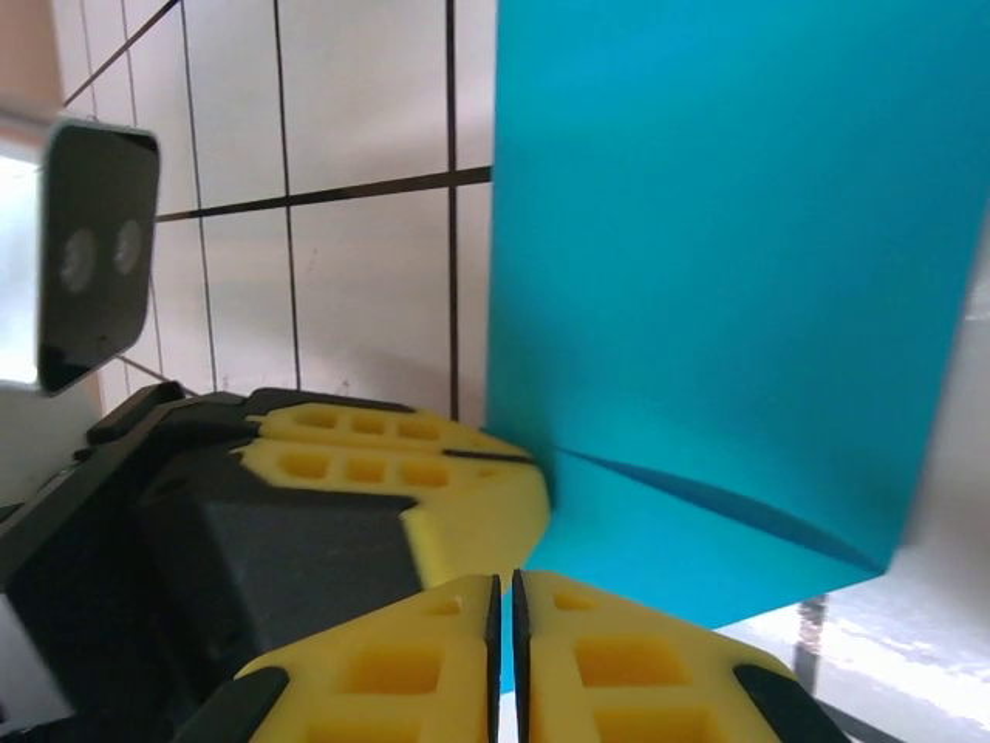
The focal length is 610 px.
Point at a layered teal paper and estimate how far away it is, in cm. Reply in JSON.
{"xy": [744, 186], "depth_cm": 10.7}
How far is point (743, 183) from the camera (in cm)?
10.7
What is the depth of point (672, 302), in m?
0.121
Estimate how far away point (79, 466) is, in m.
0.118
